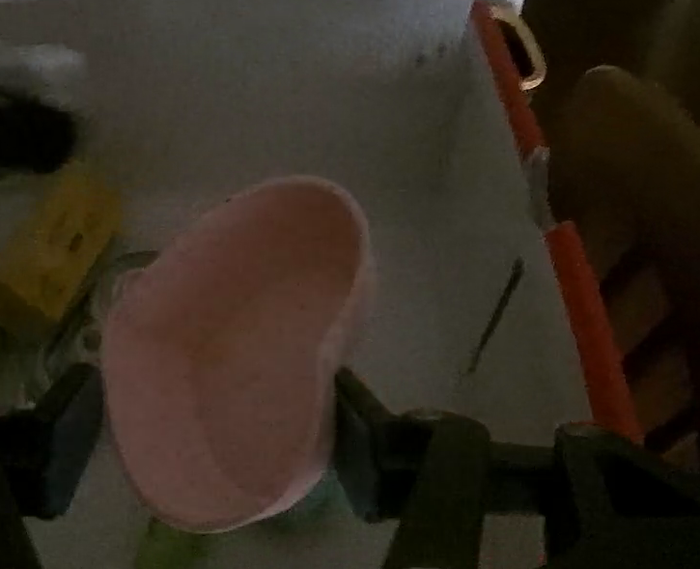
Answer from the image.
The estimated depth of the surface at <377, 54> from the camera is 28.1 cm.
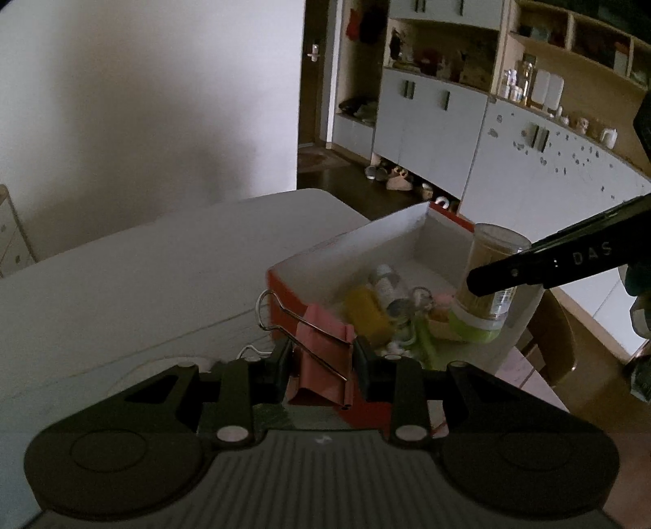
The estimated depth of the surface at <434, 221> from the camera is 44.5 cm.
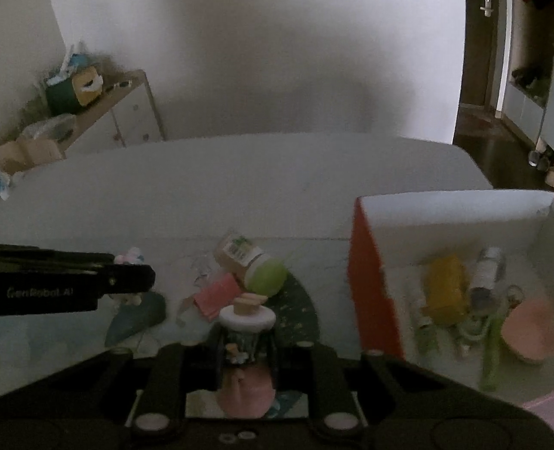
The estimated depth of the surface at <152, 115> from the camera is 125.4 cm.
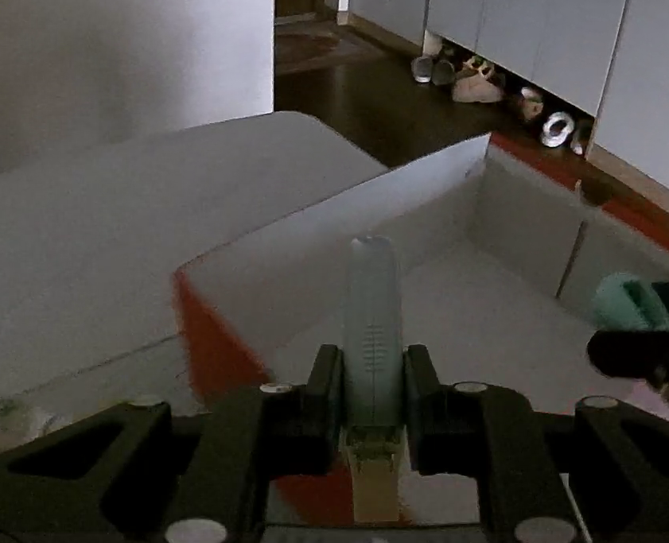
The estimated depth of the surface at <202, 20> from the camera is 126.0 cm.
